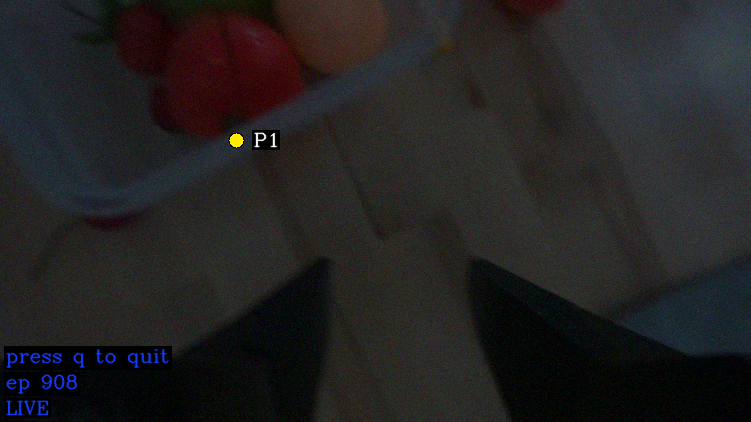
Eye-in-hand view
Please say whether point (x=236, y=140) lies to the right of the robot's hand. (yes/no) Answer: no
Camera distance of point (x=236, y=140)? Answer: about 13.5 cm
